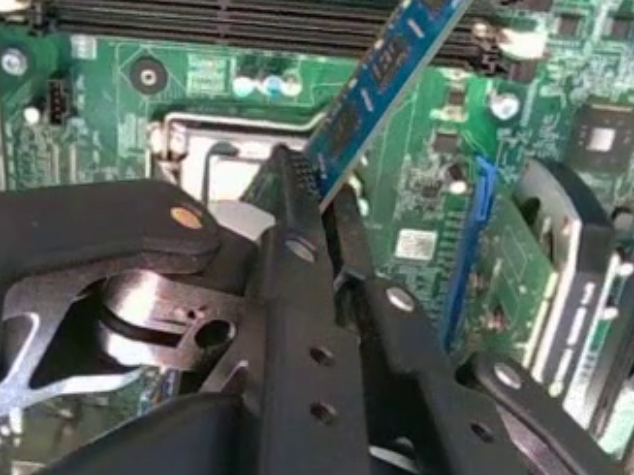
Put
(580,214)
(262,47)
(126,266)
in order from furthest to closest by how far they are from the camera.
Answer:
(262,47) → (580,214) → (126,266)

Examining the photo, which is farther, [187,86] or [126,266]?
[187,86]

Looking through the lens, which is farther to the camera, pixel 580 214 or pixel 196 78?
pixel 196 78

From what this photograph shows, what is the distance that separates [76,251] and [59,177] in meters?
0.175

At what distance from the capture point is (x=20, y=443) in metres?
0.297

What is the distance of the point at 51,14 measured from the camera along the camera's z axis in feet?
0.746

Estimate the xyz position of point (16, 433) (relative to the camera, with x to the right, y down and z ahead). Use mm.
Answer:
(-123, 80, 303)

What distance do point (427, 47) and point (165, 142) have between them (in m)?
0.124

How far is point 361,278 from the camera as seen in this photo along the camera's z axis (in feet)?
0.450

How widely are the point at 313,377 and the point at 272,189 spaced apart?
0.068 m

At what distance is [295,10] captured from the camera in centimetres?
23.0

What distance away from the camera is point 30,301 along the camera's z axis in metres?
0.091

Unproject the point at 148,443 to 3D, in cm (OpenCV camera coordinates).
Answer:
(-1.8, 2.2, 7.9)

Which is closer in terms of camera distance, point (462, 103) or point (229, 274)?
point (229, 274)

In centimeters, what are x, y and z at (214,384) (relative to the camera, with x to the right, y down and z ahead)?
(-1.4, 2.0, 10.4)

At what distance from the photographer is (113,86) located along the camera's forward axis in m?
0.245

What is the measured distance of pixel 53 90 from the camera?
237 millimetres

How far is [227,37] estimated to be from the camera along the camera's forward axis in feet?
0.770

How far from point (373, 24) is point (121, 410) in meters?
0.181

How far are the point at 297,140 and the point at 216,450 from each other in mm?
177

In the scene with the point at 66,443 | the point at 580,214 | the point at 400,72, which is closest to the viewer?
the point at 400,72

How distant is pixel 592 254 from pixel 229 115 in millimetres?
118

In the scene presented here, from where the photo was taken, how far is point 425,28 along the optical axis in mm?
149
